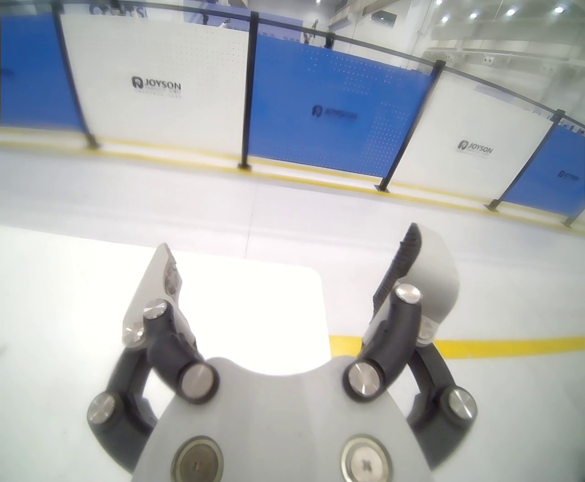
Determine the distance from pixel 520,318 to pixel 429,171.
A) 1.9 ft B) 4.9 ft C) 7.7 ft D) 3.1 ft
B
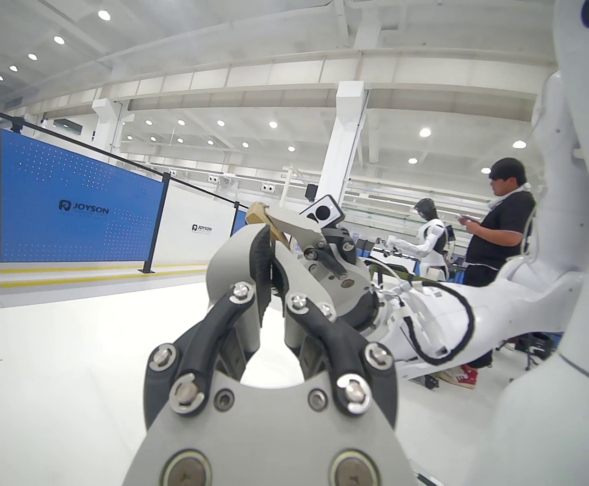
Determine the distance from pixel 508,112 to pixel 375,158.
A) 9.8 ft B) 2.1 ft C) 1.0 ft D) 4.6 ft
A
